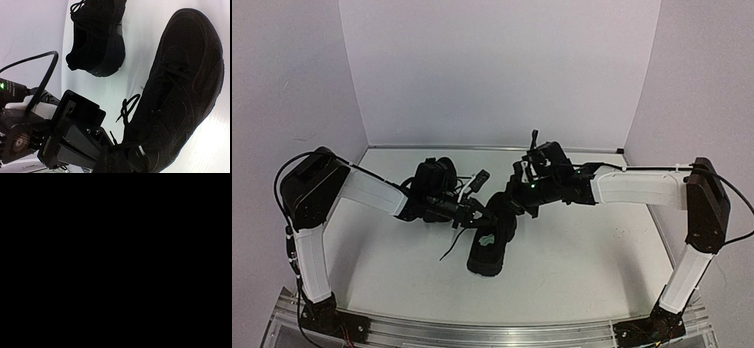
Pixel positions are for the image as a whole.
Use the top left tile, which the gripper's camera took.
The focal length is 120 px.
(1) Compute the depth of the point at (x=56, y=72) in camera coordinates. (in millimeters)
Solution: 589 millimeters, roughly.
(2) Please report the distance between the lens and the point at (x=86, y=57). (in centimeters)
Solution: Depth: 22 centimeters.
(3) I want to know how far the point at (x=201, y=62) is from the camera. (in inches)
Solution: Roughly 4 inches.
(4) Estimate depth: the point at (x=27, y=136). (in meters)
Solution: Depth: 0.07 meters.
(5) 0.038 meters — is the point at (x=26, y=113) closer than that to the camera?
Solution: No
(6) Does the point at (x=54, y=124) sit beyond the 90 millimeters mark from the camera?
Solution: Yes
